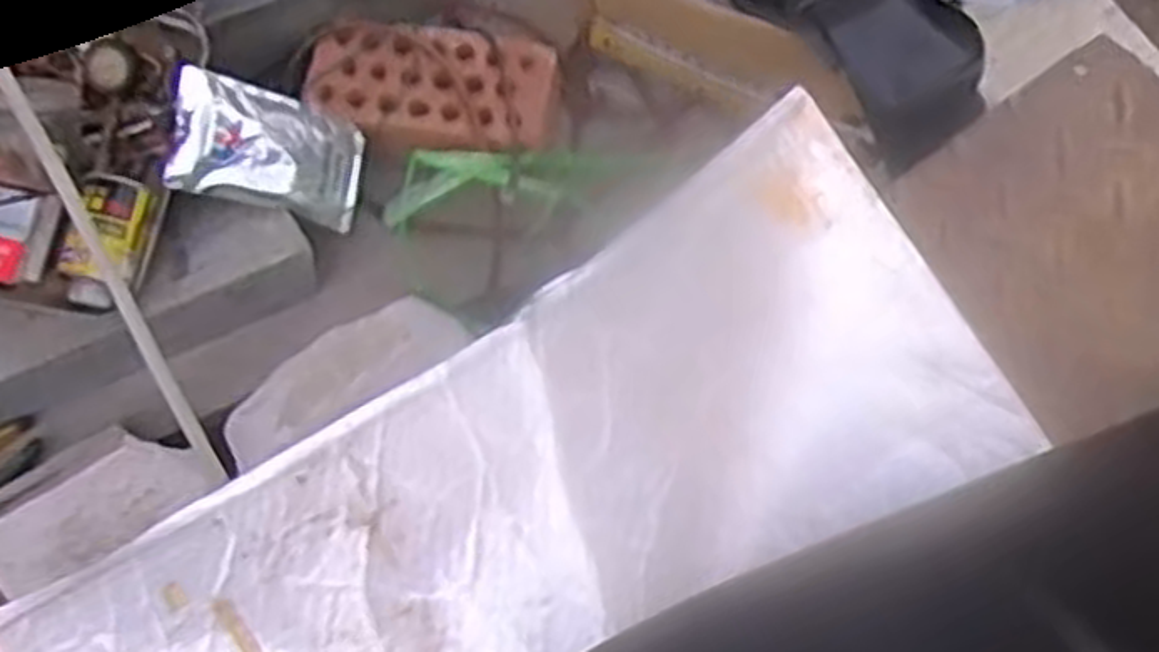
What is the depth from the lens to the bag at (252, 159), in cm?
108.8
